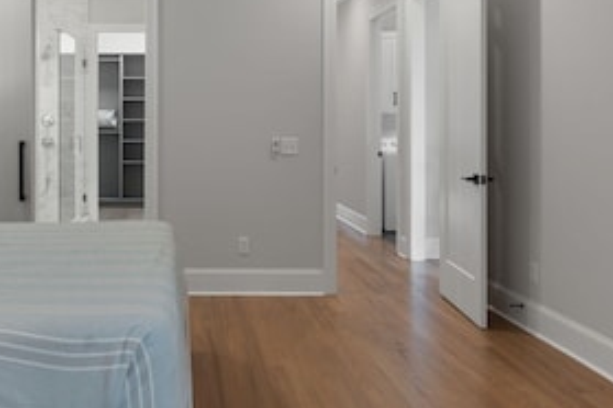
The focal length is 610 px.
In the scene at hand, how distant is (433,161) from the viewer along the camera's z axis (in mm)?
5479

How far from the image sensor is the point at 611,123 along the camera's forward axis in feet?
9.78

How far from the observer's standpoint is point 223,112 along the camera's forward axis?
3.92m

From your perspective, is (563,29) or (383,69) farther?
(383,69)

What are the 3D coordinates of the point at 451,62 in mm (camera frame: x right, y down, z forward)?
(870, -911, 4014)

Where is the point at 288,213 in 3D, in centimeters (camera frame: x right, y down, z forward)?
(-15, 5, 408)

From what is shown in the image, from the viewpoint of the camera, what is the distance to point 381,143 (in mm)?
6408

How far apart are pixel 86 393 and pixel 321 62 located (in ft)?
9.92

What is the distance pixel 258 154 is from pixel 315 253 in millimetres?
740

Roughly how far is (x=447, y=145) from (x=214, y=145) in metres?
1.49

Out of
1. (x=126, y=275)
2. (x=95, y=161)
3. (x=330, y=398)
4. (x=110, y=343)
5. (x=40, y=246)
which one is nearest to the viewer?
(x=110, y=343)

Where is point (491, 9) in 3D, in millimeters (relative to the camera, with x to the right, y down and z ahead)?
(1087, -1209, 3914)

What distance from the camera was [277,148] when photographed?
402 centimetres

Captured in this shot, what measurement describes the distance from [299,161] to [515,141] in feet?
4.07

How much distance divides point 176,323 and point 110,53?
6787 millimetres

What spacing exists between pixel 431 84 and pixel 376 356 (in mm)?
2839

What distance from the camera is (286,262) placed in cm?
411

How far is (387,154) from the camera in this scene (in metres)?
6.49

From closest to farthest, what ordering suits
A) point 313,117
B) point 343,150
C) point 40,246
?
1. point 40,246
2. point 313,117
3. point 343,150

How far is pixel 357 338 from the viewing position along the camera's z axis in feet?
11.3

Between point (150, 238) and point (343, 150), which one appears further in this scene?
point (343, 150)

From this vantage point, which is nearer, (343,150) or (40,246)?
(40,246)

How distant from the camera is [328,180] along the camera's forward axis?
13.4 feet
